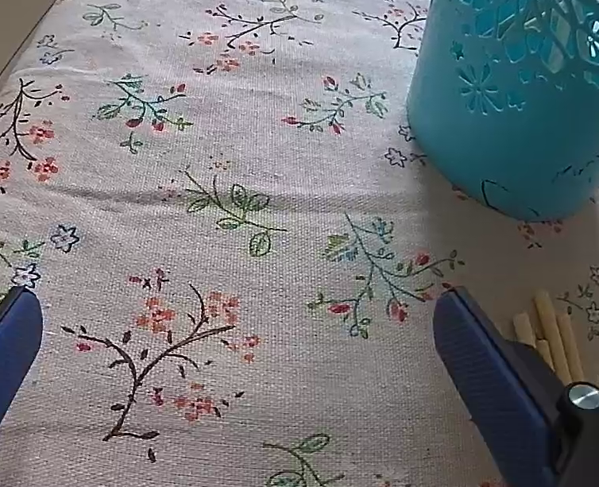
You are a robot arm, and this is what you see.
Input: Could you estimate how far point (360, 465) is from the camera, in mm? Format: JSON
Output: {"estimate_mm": 127}
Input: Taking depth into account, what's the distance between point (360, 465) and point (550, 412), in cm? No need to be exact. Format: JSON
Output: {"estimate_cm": 7}
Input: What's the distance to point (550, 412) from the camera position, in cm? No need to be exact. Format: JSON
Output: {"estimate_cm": 8}
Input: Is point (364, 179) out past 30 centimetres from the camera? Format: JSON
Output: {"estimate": false}
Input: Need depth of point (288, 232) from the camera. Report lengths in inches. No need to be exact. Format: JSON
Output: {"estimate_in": 6}
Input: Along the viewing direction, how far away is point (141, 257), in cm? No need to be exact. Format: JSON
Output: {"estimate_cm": 15}
